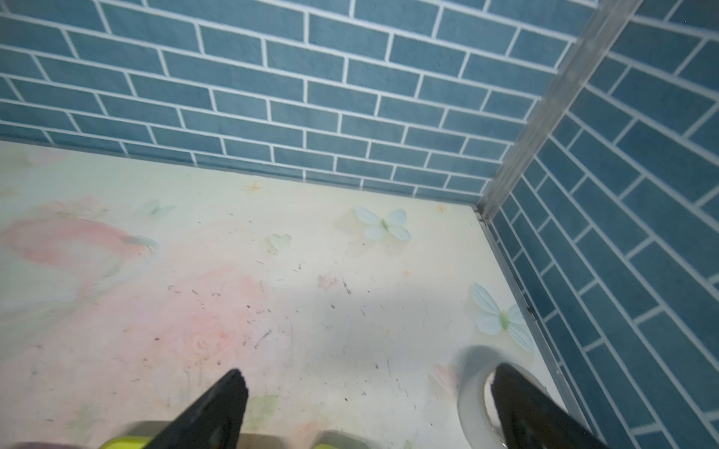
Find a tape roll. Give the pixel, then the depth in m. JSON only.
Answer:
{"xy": [472, 392], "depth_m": 0.312}

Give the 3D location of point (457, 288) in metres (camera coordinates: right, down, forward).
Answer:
(0.157, 0.088, 0.418)

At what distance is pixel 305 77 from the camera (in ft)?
1.407

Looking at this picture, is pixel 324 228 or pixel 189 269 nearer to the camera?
pixel 189 269

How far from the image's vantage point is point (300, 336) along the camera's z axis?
12.48 inches

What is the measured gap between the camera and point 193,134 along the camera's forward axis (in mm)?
492

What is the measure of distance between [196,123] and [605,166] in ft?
2.288

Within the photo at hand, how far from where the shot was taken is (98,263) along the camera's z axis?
1.076ft

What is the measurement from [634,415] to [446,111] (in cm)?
47.6

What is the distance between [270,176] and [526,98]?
0.493 meters

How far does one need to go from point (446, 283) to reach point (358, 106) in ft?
1.074

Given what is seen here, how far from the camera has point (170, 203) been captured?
41.9 centimetres

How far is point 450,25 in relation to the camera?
374mm

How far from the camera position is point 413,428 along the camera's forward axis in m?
0.276

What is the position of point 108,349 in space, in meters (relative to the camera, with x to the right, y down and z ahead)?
(-0.271, 0.117, 0.269)

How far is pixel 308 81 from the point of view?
43.2cm

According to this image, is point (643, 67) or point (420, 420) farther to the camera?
point (643, 67)

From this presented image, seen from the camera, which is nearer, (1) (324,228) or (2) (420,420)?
(2) (420,420)
